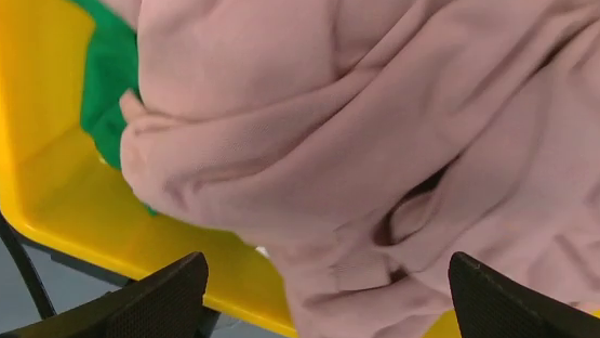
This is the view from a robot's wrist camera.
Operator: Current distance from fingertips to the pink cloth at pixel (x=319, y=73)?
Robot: 62 mm
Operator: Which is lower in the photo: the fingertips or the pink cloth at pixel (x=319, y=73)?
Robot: the fingertips
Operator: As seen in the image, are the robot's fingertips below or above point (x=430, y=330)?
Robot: above
